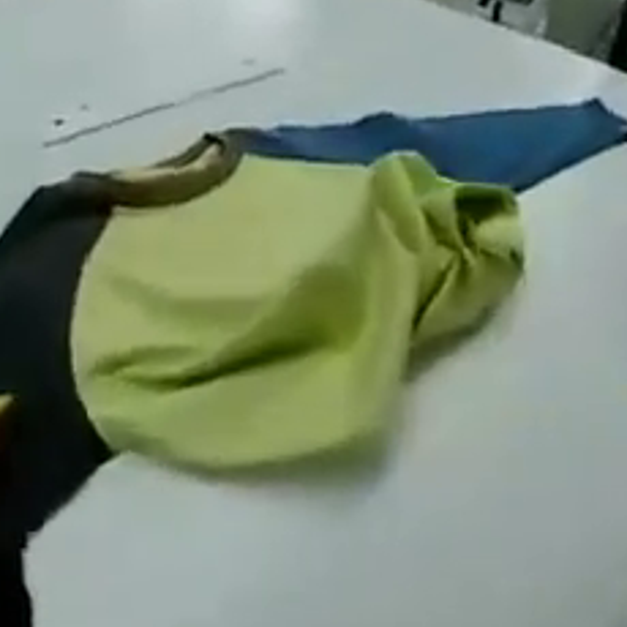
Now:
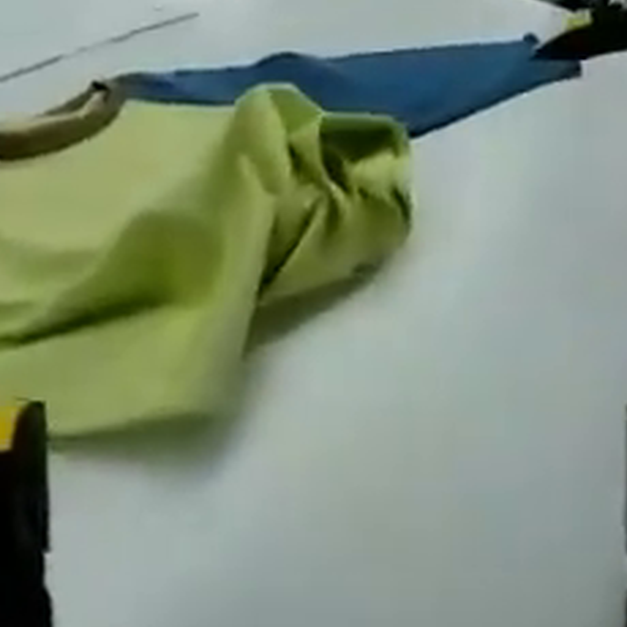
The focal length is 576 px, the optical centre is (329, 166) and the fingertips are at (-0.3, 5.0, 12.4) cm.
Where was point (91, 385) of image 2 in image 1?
[259, 421]
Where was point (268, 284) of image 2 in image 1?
[414, 333]
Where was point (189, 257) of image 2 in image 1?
[341, 307]
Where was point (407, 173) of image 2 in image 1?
[520, 234]
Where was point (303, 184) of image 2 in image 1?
[439, 244]
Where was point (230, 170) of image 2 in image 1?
[372, 229]
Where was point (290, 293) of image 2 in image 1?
[422, 339]
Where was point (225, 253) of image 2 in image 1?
[370, 304]
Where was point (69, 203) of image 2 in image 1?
[206, 252]
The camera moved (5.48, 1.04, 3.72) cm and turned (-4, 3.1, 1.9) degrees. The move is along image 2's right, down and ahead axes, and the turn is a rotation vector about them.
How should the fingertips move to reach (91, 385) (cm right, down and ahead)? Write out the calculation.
Match in image 1: (259, 421)
Lens distortion: too large to triangulate
Estimated depth ≈ 20.2 cm
Right of the camera ≈ -9.4 cm
Down from the camera ≈ 8.7 cm
Offset = (right, down, depth) - fingertips = (-9.4, 8.7, 20.2) - (-0.3, 5.0, 12.4) = (-9.1, 3.7, 7.8) cm
If I closed now, would that point be between the fingertips? no
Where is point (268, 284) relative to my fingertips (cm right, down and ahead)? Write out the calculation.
Match in image 1: (414, 333)
Lens distortion: small
With the camera's turn undone = (414, 333) rotated by (4, -3.1, -1.9) degrees = (386, 287)
Disparity in x = 386 - 268 = 118 px
Pixels from centre = 386 - 329 = 57 px
Depth = (focal length × move right - pixels from centre × move ahead) / disparity = (576 × 5.48 - 57 × 3.72) / 118 = (3156.48 - 212.04) / 118 = 2944.44 / 118 = 25.0 cm
Right of the camera = (x - centre x) × depth / focal length = (268 - 329) × 25.0 / 576 = -2.6 cm
Down from the camera = (y - centre y) × depth / focal length = (284 - 166) × 25.0 / 576 = 5.1 cm
Offset = (right, down, depth) - fingertips = (-2.6, 5.1, 25.0) - (-0.3, 5.0, 12.4) = (-2.3, 0.1, 12.6) cm
If I closed now, would that point be between the fingertips? no
